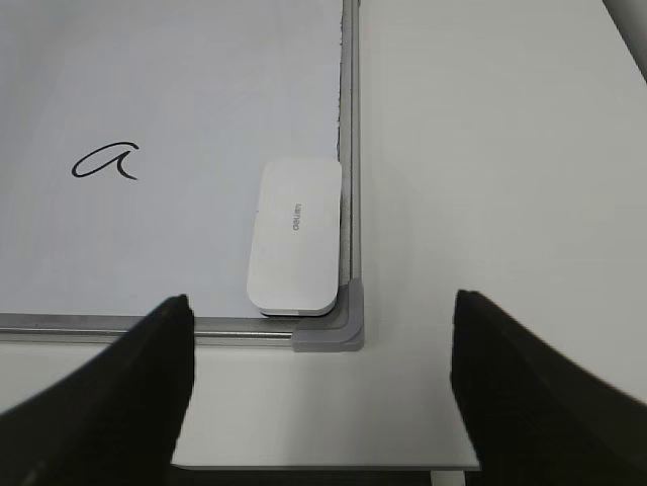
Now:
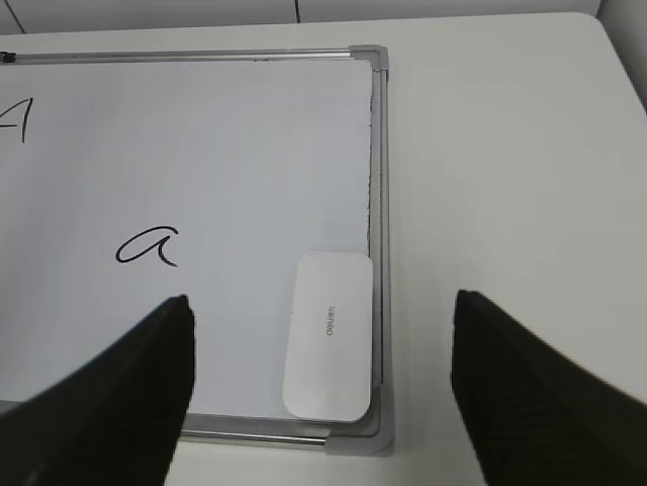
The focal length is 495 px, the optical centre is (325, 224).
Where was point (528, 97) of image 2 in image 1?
[501, 16]
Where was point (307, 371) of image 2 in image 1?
[272, 263]
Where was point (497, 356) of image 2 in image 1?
on the gripper
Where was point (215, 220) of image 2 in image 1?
[178, 135]
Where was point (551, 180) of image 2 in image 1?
[524, 92]
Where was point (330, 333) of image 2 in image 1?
[296, 228]
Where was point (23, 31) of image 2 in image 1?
out of view
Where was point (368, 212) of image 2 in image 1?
[338, 124]
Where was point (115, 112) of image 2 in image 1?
[72, 36]
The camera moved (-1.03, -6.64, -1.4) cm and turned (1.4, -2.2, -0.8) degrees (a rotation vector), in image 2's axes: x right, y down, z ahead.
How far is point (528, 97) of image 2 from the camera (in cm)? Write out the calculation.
Same point in image 1: (501, 16)
Lens distortion: small
Corrected for the turn = (501, 16) rotated by (-1.4, 2.2, 0.8) degrees = (524, 30)
Parallax in y = 30 − 97 = -67 px
Pixels from centre = 30 − 224 = -194 px
Depth = (focal length × move down − pixels from centre × move ahead) ÷ parallax = (495 × (-6.64) − (-194) × (-1.4)) ÷ (-67) = (-3286.8 − 271.6) ÷ (-67) = -3558.4 ÷ (-67) = 53.1 cm
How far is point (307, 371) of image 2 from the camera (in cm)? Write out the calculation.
Same point in image 1: (272, 263)
Lens distortion: small
Corrected for the turn = (272, 263) rotated by (-1.4, 2.2, 0.8) degrees = (290, 274)
Parallax in y = 274 − 371 = -97 px
Pixels from centre = 274 − 224 = 50 px
Depth = (focal length × move down − pixels from centre × move ahead) ÷ parallax = (495 × (-6.64) − 50 × (-1.4)) ÷ (-97) = (-3286.8 − (-70)) ÷ (-97) = -3216.8 ÷ (-97) = 33.2 cm
